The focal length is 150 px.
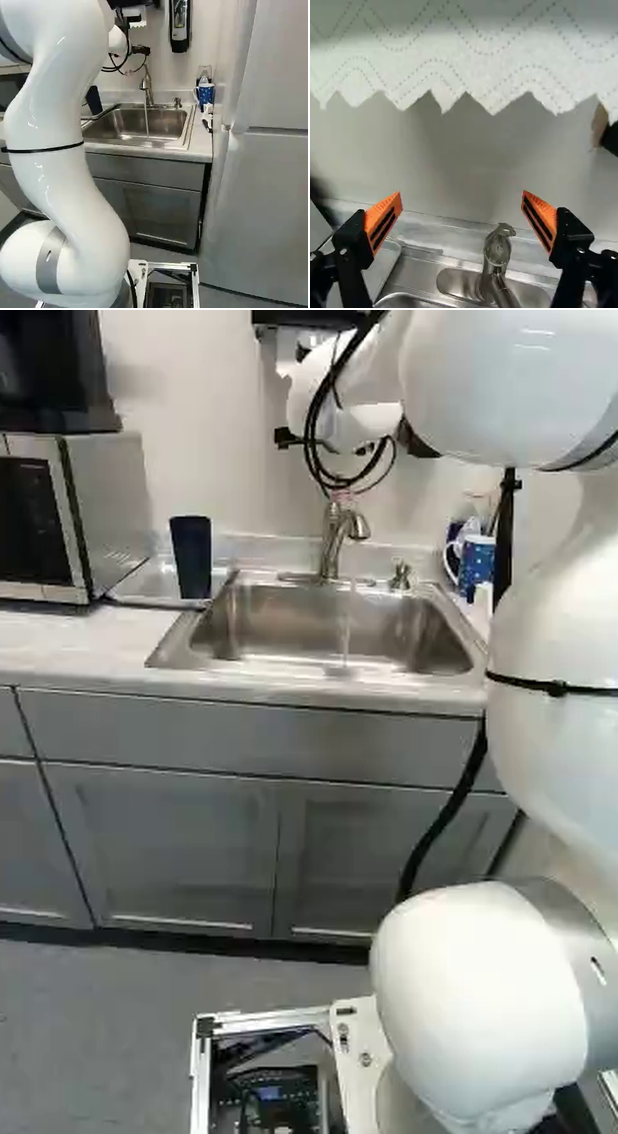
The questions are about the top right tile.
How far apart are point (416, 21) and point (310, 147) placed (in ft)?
1.65

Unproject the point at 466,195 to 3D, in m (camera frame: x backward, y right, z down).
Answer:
(-0.368, 0.005, 0.101)

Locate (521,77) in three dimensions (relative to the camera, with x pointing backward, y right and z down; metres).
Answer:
(-0.065, 0.023, -0.031)

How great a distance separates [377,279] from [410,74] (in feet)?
1.62

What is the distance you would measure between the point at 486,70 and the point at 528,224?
0.40m

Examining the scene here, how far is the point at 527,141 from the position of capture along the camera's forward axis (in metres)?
0.28

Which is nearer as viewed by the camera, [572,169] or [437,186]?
[572,169]

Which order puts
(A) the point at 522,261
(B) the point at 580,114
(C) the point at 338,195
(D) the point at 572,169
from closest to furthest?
(B) the point at 580,114 → (D) the point at 572,169 → (A) the point at 522,261 → (C) the point at 338,195

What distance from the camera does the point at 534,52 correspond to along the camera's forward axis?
6.3cm

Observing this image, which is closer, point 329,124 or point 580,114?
point 580,114

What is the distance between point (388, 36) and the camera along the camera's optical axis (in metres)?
0.07

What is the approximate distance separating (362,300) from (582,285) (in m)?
0.12

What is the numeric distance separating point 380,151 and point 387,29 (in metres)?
0.33

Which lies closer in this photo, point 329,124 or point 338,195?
point 329,124

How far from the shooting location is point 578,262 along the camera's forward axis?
3.74 inches

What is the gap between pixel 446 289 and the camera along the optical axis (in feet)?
1.15

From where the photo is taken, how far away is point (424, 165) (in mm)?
347

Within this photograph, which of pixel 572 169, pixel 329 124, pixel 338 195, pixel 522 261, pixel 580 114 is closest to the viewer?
pixel 580 114

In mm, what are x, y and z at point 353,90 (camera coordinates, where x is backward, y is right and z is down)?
(-76, -55, -31)

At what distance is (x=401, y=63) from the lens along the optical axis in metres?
0.07

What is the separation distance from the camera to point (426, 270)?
38.9cm

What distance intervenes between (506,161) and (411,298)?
38.9 centimetres

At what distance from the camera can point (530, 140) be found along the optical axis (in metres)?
0.27
